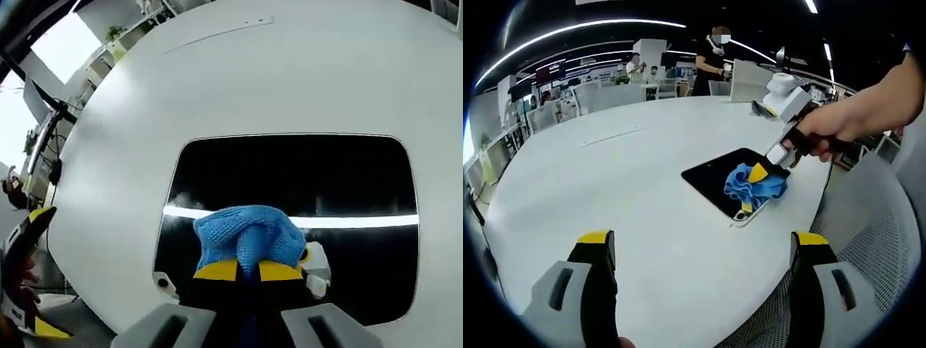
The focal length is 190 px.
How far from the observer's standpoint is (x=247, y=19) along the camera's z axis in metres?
0.344

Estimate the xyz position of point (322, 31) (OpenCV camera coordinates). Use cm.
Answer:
(16.4, -26.2, 23.6)

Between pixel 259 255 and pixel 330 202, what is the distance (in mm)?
72

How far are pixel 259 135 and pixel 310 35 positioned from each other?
248mm

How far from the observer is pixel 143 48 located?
22.33 inches

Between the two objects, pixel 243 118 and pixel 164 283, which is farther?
pixel 243 118

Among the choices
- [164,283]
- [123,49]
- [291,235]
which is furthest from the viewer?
[123,49]

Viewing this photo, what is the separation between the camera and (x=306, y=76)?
196 millimetres

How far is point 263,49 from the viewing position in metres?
0.254

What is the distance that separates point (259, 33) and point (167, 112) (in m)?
0.243

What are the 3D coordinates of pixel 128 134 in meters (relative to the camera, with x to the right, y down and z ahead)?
(-0.175, -0.067, 0.274)

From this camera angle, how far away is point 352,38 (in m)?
0.208

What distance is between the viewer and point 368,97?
0.155 meters

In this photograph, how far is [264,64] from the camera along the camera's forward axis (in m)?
0.231

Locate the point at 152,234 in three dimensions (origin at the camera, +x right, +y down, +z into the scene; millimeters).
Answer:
(-84, 64, 177)

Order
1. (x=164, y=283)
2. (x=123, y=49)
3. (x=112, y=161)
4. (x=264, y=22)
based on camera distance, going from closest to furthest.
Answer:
(x=164, y=283) < (x=112, y=161) < (x=264, y=22) < (x=123, y=49)

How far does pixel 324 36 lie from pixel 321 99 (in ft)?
0.588

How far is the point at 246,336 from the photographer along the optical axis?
0.069m

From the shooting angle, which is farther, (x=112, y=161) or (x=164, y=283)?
(x=112, y=161)

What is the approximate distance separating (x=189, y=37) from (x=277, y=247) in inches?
21.17

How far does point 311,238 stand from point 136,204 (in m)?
0.194

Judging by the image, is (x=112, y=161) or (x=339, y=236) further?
(x=112, y=161)

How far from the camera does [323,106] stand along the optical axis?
0.170 metres
